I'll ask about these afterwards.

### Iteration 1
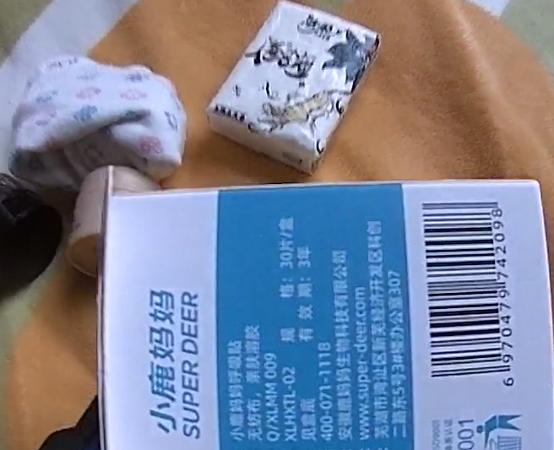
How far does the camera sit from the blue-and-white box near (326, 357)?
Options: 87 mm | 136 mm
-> 87 mm
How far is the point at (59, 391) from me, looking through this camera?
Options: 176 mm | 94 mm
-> 176 mm

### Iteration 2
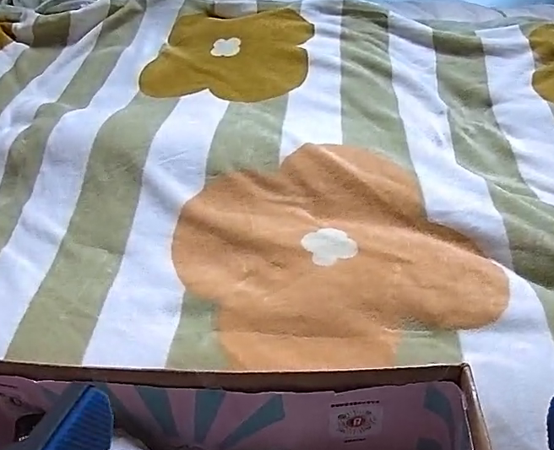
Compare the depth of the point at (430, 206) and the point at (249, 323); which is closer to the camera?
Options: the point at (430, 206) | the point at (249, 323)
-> the point at (249, 323)
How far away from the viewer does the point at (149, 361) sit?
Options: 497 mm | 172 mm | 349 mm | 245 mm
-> 349 mm
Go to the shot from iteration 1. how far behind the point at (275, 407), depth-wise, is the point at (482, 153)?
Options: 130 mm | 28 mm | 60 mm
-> 130 mm
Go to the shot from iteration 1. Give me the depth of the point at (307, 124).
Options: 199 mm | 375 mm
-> 199 mm
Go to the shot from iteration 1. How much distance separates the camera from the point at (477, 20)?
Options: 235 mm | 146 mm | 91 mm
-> 235 mm
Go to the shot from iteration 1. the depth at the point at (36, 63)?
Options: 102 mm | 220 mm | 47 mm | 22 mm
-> 220 mm
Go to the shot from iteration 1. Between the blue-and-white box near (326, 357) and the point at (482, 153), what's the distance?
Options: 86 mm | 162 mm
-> 162 mm
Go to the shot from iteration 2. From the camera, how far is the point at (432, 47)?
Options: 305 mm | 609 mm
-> 609 mm
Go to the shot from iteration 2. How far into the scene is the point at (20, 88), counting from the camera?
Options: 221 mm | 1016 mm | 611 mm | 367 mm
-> 611 mm
